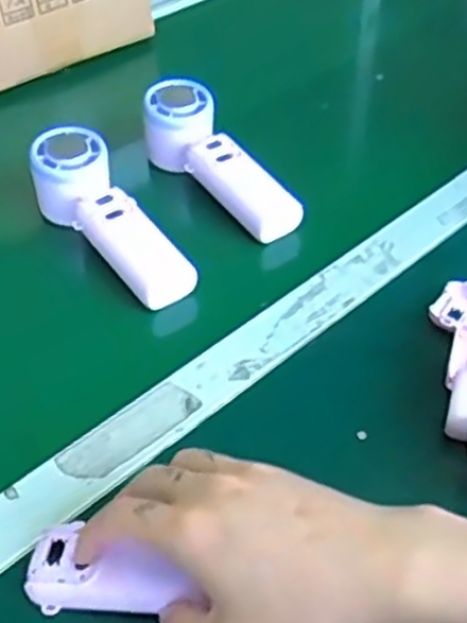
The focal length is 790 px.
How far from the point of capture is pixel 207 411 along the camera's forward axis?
48.6 cm

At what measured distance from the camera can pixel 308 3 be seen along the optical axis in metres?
1.09

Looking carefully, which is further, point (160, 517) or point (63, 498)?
point (63, 498)

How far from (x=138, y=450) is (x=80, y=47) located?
17.87 inches

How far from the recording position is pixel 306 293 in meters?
0.55

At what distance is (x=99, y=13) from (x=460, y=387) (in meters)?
0.51

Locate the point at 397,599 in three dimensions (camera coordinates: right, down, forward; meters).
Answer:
(0.064, 0.112, 0.303)

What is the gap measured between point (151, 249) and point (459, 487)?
0.26 meters

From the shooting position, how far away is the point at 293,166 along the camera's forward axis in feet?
3.85

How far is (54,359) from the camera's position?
3.115 feet

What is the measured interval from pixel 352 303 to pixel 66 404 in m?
0.53

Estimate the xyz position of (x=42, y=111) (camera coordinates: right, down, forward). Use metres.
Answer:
(-0.186, -0.195, 0.791)

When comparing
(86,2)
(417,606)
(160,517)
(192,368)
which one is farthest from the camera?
(86,2)

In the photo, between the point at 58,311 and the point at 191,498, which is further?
the point at 58,311

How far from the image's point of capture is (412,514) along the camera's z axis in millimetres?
330

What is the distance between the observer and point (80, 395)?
3.194ft

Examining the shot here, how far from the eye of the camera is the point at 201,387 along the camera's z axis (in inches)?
19.52

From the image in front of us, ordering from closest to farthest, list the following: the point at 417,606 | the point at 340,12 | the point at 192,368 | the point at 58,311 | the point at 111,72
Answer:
the point at 417,606
the point at 192,368
the point at 111,72
the point at 58,311
the point at 340,12

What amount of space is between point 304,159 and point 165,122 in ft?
1.85

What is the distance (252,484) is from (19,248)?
1.915 ft

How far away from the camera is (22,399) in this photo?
96.7 centimetres

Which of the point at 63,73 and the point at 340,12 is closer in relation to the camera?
the point at 63,73

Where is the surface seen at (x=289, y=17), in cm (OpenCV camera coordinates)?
(7.7, -40.2, 109.2)
